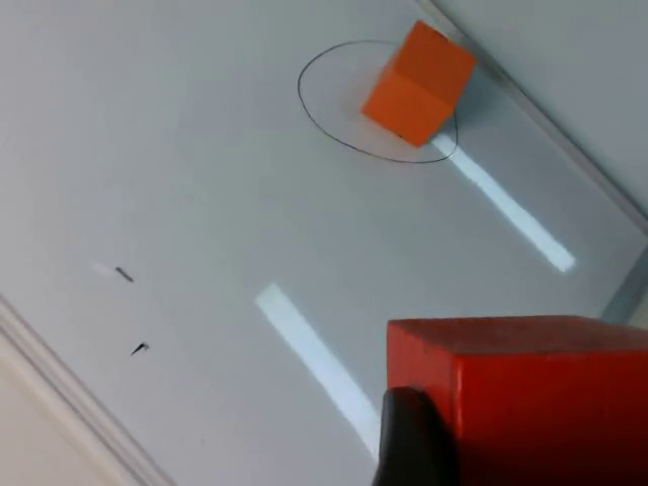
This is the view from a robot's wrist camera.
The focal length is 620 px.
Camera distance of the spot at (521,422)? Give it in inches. 4.2 inches
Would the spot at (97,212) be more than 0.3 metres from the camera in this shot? Yes
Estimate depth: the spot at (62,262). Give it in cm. 34.4 centimetres
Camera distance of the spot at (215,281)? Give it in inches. 14.4 inches
